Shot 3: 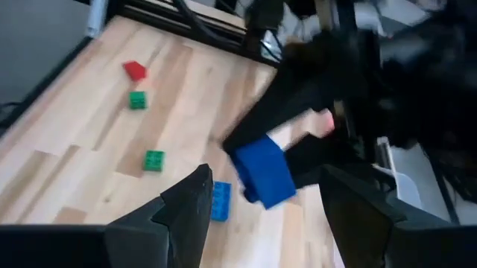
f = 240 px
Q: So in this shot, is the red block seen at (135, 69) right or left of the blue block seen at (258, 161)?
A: left
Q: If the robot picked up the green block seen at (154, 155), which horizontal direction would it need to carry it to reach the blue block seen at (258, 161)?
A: right
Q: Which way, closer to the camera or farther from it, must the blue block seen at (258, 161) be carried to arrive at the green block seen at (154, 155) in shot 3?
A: farther
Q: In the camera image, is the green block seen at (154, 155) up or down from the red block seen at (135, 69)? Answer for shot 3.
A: down
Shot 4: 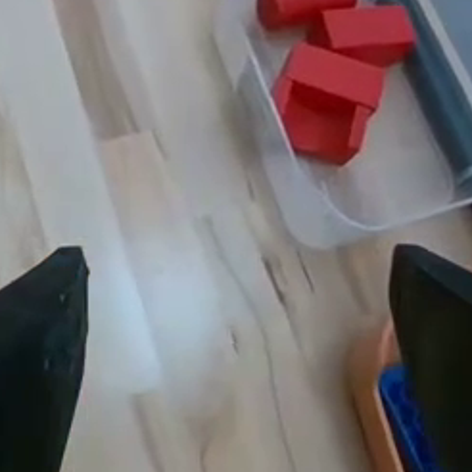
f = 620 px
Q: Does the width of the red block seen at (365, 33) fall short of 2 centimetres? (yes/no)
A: no
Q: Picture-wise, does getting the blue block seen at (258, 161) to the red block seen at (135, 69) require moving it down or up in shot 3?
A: up
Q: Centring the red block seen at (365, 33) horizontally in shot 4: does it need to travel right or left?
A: left
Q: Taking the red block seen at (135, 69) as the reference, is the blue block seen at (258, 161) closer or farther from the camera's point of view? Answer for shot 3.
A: closer
